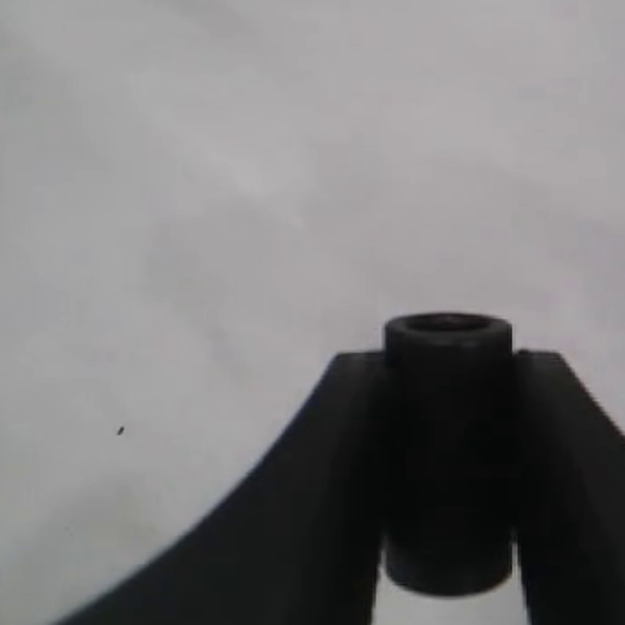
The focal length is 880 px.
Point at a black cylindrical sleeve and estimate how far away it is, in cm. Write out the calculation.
Pixel: (446, 453)
Endpoints: (449, 312), (452, 597)
Apparent span = √((452 - 449)² + (597 - 312)²) = 285 px
Real span ≈ 3.4 cm
Distance = focal length · real span / apparent span = 880 · 3.4 / 285 = 10.5 cm
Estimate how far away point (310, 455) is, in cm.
8.8
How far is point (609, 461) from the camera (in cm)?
8.7
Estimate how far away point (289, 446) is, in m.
0.09
